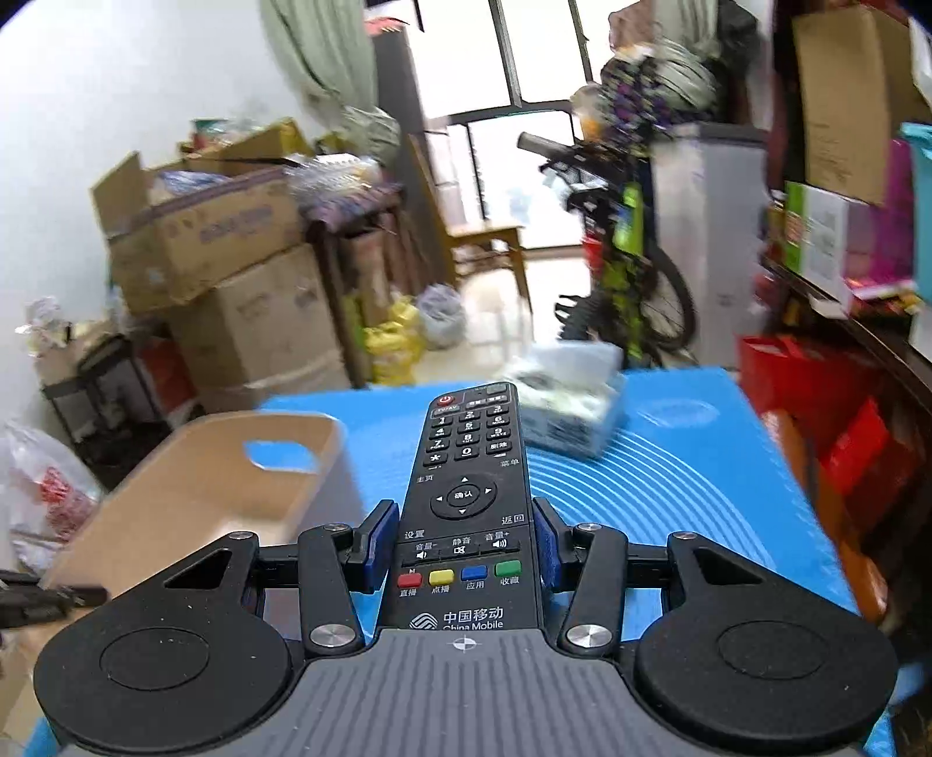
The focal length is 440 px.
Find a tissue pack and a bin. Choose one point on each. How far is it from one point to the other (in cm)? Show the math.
Tissue pack: pixel (571, 413), depth ≈ 40.2 cm
Bin: pixel (193, 495), depth ≈ 37.3 cm
Difference in the image plane ≈ 38.2 cm
Depth difference = 40.2 − 37.3 = 2.9 cm
Distance = √(difference in the image plane² + depth difference²) = √(38.2² + 2.9²) = 38.3 cm
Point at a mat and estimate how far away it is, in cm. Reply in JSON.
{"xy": [669, 483], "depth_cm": 36.6}
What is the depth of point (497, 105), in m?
2.474
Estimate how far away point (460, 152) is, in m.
2.691
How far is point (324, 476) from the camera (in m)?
0.280
